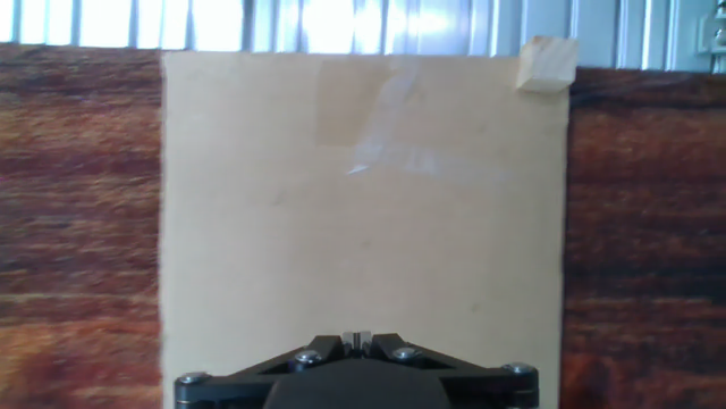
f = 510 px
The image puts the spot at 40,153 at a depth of 35.9 cm.
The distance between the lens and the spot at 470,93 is 37.1 cm.
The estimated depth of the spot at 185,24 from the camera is 36.5 cm.
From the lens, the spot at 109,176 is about 36.3 cm away.
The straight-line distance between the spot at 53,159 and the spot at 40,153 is 1.0 cm.
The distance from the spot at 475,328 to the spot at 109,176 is 28.4 cm.
